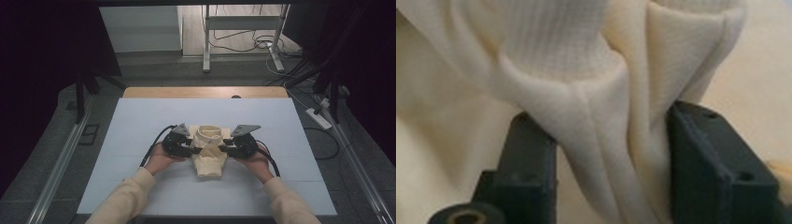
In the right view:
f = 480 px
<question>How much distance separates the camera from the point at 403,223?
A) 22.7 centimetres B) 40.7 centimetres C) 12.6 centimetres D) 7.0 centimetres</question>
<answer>C) 12.6 centimetres</answer>
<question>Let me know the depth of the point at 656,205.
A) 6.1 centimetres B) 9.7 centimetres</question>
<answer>B) 9.7 centimetres</answer>
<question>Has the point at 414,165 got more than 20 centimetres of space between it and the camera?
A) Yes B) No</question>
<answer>B) No</answer>
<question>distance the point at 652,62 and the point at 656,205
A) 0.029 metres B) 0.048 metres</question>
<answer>A) 0.029 metres</answer>
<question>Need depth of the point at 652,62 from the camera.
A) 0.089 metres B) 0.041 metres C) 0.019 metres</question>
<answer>A) 0.089 metres</answer>
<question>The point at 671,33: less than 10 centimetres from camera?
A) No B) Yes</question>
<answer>B) Yes</answer>
